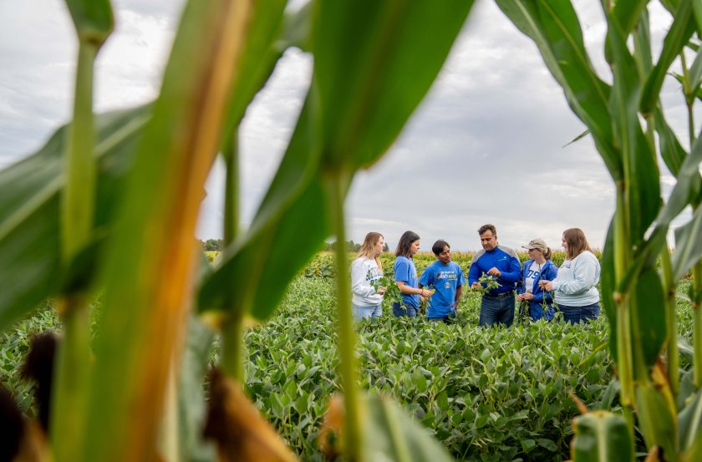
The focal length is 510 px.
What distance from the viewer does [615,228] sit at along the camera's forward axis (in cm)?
84

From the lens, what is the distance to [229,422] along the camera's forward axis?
0.26 m

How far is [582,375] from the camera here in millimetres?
2465

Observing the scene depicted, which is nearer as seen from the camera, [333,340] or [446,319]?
[333,340]

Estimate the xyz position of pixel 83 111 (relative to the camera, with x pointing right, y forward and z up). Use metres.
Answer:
(-0.15, 0.28, 0.07)

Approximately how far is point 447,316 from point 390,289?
743mm

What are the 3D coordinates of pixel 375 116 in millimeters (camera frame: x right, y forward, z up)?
(15, 316, 71)

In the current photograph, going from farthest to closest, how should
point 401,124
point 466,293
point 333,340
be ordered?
point 466,293 → point 333,340 → point 401,124

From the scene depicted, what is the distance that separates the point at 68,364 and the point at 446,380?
7.54 feet

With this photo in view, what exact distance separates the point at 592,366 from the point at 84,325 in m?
2.80

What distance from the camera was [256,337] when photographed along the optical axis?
12.1ft

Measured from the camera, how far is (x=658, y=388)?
766 millimetres

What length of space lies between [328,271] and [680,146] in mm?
16370

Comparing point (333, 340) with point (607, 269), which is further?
point (333, 340)

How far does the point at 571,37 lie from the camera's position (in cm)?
82

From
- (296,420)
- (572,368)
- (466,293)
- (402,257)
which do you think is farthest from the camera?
(466,293)

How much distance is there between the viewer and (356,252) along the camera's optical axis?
6.58 m

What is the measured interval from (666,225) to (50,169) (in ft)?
2.58

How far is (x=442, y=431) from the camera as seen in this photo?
1.93m

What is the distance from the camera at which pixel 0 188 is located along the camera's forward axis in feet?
1.40

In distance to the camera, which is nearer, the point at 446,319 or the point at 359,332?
the point at 359,332

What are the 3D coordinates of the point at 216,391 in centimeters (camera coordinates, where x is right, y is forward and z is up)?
(-7, 27, -9)

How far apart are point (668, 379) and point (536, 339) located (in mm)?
2780
